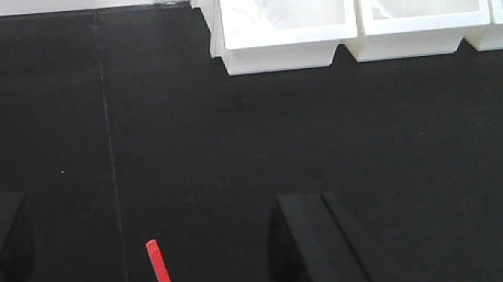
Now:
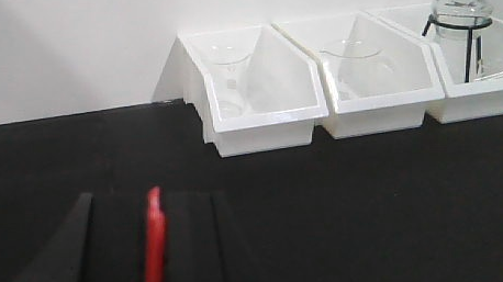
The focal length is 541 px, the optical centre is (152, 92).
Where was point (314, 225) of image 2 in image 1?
[329, 164]
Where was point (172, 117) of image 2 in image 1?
[176, 24]
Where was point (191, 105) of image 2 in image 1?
[198, 11]
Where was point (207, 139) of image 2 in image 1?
[214, 53]
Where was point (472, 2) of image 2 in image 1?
out of view
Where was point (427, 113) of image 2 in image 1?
[465, 39]
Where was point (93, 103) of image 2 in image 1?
[88, 0]
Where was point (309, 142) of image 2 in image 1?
[328, 63]
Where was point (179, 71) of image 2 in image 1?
out of view
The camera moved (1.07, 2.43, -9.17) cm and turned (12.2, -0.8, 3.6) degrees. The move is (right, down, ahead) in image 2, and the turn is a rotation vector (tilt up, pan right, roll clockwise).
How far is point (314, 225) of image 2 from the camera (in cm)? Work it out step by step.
Match in image 1: (329, 164)
Lens distortion: small
With the camera's turn undone = (329, 164) rotated by (-12.2, 0.8, -3.6) degrees = (355, 275)
Disparity in y = 275 - 225 = 50 px
Pixels from centre = 275 - 92 = 183 px
Depth = (focal length * move down - pixels from centre * move ahead) / disparity = (541 * 2.43 - 183 * (-9.17)) / 50 = (1314.63 - (-1678.11)) / 50 = 2992.74 / 50 = 59.9 cm
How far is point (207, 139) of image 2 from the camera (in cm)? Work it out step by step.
Match in image 1: (214, 53)
Lens distortion: small
With the camera's turn undone = (214, 53) rotated by (-12.2, 0.8, -3.6) degrees = (223, 165)
Disparity in y = 165 - 139 = 26 px
Pixels from centre = 165 - 92 = 73 px
Depth = (focal length * move down - pixels from centre * move ahead) / disparity = (541 * 2.43 - 73 * (-9.17)) / 26 = (1314.63 - (-669.41)) / 26 = 1984.04 / 26 = 76.3 cm
